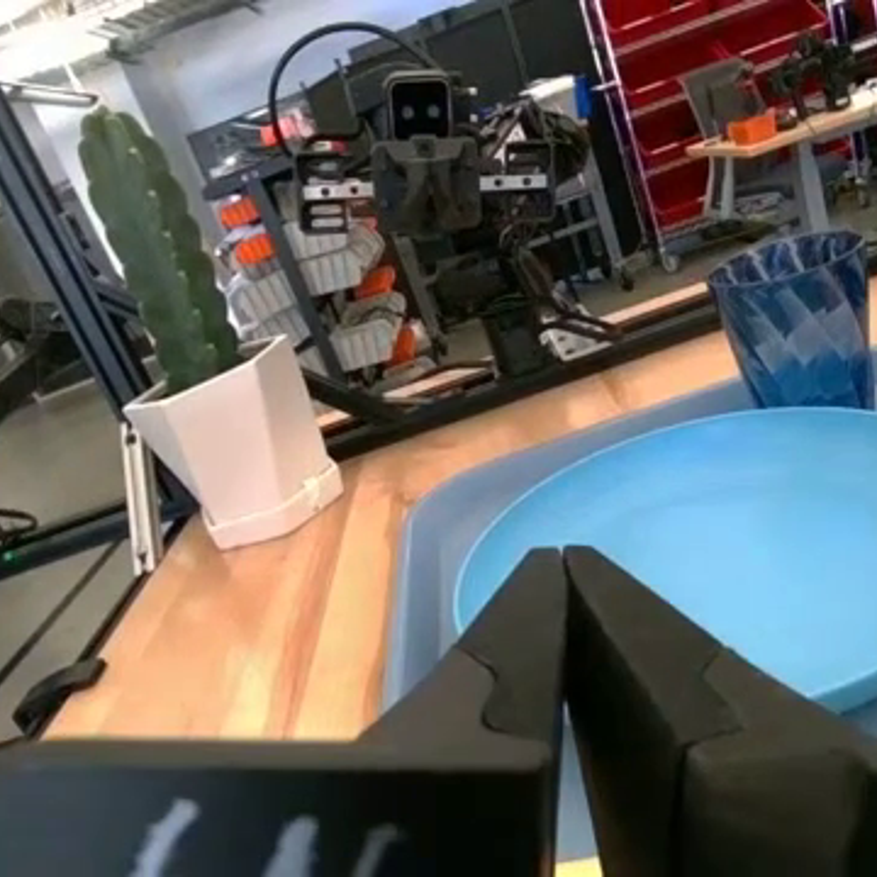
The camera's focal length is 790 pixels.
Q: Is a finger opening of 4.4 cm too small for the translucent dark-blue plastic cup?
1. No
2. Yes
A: 2.
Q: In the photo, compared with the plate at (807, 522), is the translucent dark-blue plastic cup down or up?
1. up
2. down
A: 1.
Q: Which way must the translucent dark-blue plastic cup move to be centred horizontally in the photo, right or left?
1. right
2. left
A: 2.
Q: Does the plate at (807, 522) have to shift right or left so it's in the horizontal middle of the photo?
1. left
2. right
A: 1.
